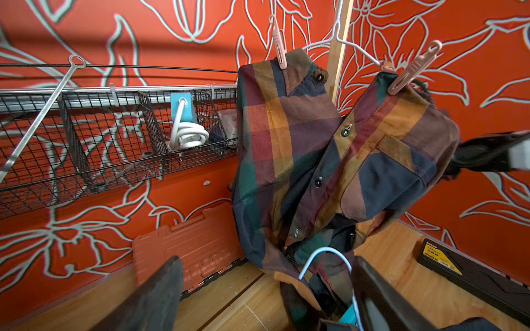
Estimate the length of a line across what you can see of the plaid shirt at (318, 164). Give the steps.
True span ≈ 33.1 cm
Edge pixels: (237, 106), (393, 218)
Span in pixels = sqrt((393 - 237)^2 + (218 - 106)^2) = 192 px
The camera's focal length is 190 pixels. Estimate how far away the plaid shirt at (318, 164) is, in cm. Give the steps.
Distance = focal length * true span / span in pixels = 190 * 33.1 / 192 = 32.8 cm
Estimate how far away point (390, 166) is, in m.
0.26
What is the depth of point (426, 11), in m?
0.55
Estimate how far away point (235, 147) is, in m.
0.41
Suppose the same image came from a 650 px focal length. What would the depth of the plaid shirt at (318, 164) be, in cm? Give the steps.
Distance = focal length * true span / span in pixels = 650 * 33.1 / 192 = 112.1 cm
